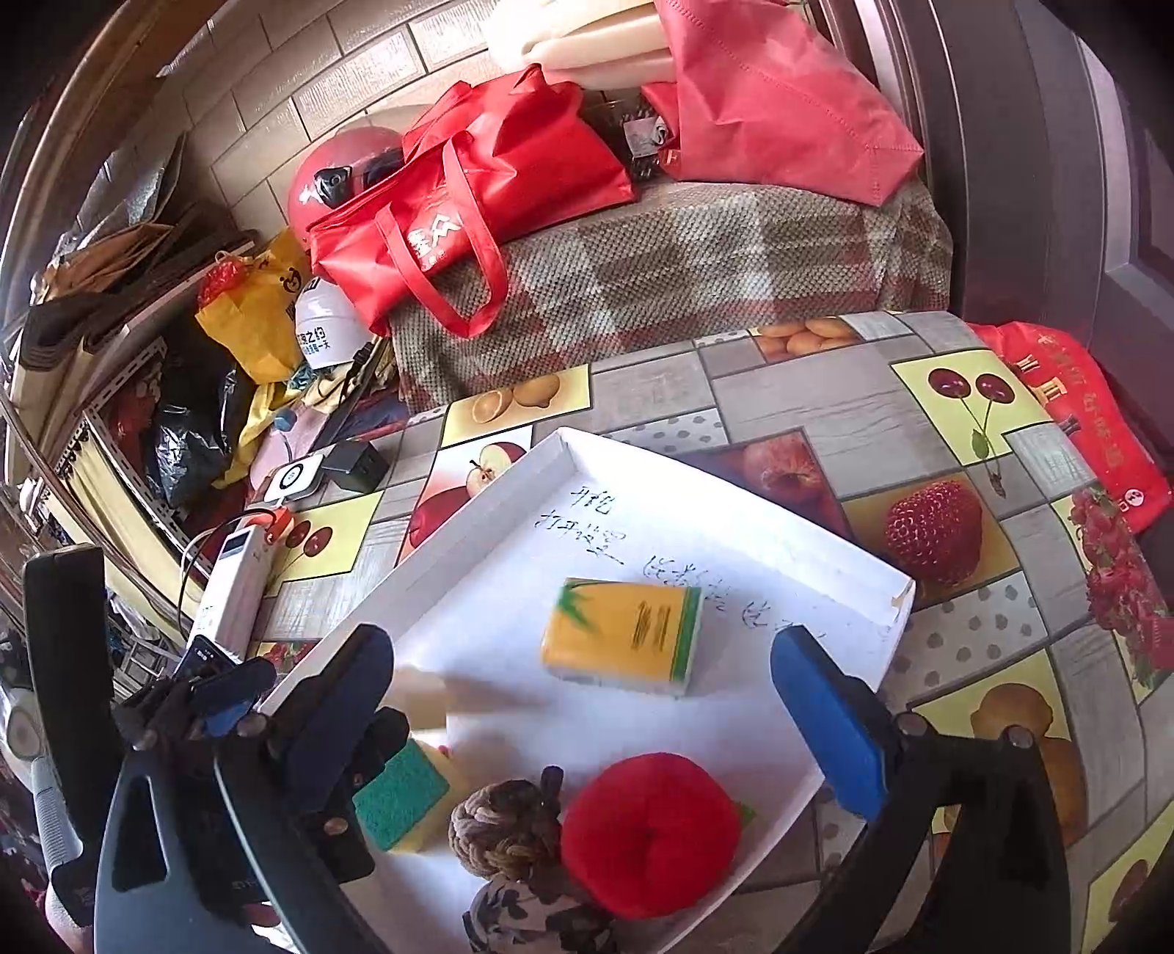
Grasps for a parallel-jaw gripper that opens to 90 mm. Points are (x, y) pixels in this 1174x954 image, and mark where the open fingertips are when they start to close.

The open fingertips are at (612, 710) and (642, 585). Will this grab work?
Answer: Yes

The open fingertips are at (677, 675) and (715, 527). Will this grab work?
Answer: No

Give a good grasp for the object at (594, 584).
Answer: [[597, 727], [650, 571]]

